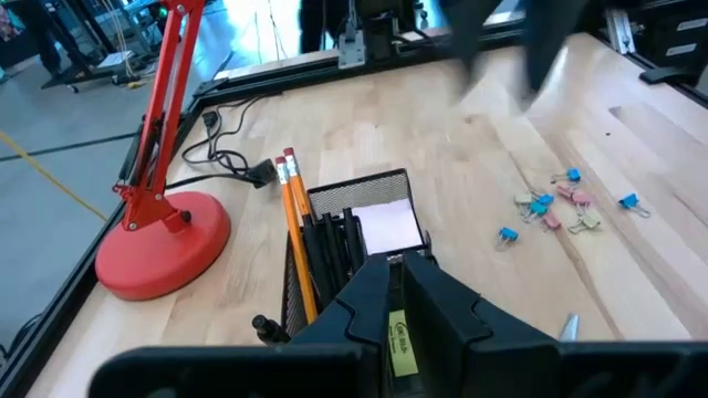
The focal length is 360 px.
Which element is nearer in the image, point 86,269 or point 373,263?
point 373,263

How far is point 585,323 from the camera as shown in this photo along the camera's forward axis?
10.57 inches

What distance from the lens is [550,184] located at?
377 millimetres

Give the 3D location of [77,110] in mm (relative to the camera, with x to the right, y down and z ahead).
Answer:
(-2550, -848, 3240)

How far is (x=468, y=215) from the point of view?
1.210ft

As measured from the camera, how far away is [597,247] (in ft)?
1.027

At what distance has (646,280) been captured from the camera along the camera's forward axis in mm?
283

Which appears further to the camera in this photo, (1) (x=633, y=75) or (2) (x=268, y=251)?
(1) (x=633, y=75)

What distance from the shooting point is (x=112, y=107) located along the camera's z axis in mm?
3121

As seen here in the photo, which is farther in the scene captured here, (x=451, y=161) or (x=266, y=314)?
(x=451, y=161)

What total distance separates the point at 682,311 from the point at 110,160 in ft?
9.573

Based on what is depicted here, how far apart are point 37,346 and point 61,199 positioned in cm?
243.8

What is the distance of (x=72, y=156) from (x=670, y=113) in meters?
3.285

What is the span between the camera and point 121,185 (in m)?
0.341

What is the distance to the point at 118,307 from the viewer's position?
0.367 meters

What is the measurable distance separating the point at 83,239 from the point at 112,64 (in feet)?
8.668

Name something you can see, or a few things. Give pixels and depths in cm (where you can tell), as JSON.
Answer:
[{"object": "pale notepad", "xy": [389, 230], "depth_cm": 35.1}, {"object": "organizer", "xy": [354, 210]}]

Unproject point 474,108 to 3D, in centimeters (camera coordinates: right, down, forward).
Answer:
(16.8, -13.4, 51.2)
